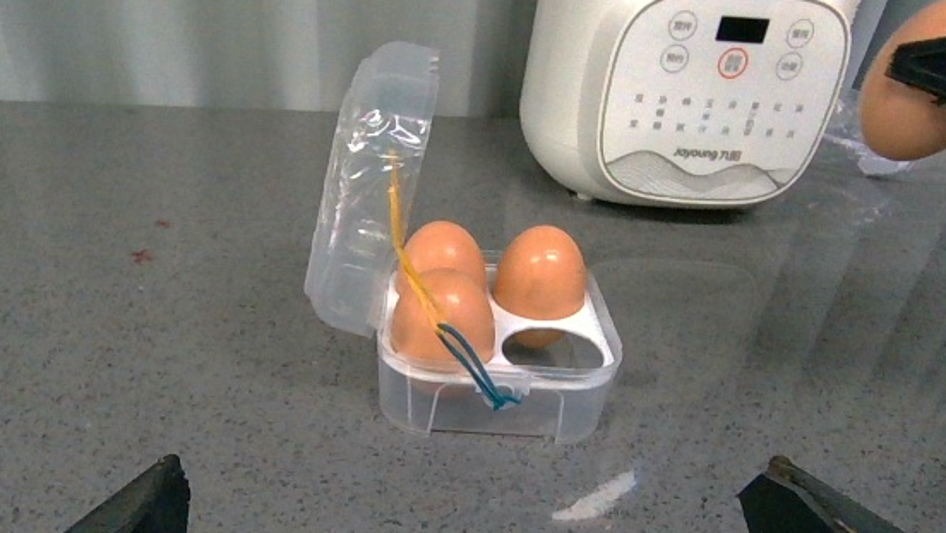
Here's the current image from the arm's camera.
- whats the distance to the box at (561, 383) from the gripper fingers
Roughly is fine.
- around 16 cm
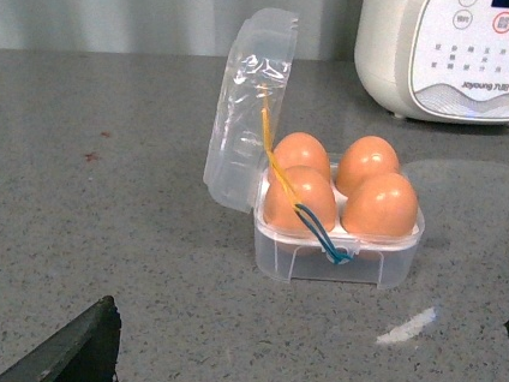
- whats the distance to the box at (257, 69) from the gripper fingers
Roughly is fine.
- around 14 cm
